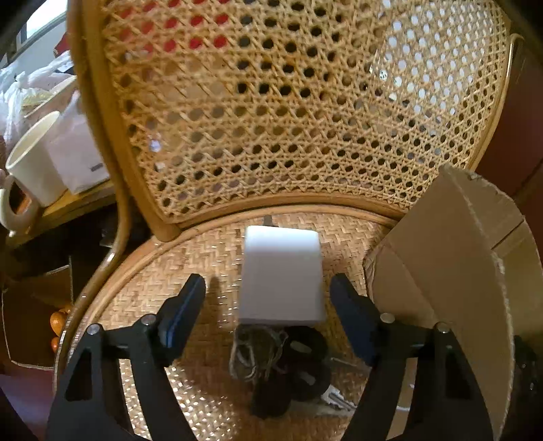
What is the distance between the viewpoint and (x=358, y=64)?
0.322 ft

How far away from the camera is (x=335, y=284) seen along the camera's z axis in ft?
0.337

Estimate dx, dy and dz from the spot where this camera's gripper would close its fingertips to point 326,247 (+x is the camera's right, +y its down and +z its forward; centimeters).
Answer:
(5.0, -1.3, 4.6)

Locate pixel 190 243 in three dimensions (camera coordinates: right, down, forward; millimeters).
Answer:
(-66, 18, 168)

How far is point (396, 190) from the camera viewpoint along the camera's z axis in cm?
17.9

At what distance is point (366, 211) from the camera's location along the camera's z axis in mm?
210

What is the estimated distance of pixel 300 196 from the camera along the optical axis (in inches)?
7.54

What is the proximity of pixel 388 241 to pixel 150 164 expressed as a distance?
0.559 ft

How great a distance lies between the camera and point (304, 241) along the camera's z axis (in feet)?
0.465

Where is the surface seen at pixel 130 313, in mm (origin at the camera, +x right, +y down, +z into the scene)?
(-106, 70, 124)

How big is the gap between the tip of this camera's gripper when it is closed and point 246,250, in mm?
22

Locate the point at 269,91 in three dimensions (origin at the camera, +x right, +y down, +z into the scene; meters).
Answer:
(0.000, -0.079, 0.109)

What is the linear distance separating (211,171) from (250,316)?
0.098 m

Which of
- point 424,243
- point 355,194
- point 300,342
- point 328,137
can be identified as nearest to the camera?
point 424,243

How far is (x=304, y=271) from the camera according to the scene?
0.424 ft

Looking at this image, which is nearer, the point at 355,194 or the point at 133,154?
the point at 133,154

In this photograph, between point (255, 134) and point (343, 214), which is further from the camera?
point (343, 214)

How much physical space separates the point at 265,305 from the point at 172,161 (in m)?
0.106

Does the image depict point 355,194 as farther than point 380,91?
Yes

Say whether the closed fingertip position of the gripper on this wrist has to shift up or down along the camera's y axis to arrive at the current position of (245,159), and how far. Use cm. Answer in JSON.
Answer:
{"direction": "up", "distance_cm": 7.9}

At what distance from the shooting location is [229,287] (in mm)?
146

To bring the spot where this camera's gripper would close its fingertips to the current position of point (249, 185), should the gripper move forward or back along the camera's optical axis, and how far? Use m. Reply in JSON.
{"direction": "forward", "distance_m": 0.034}

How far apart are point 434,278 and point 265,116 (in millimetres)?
139

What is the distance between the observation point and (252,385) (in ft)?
0.347

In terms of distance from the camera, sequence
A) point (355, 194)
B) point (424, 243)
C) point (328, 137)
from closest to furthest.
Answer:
1. point (424, 243)
2. point (328, 137)
3. point (355, 194)

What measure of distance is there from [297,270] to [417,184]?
0.499ft

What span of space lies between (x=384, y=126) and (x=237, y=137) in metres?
0.113
